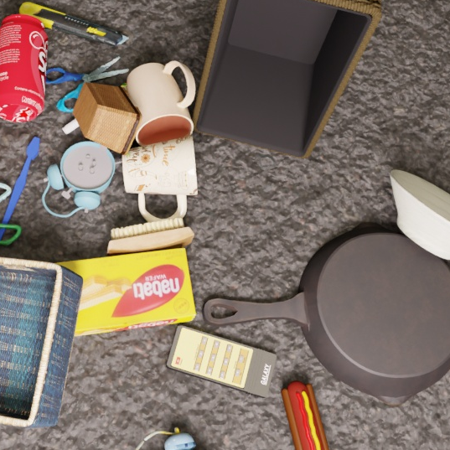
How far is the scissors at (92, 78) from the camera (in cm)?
113.5
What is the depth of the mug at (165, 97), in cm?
107.7
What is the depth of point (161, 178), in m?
1.014
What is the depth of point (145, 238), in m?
1.005
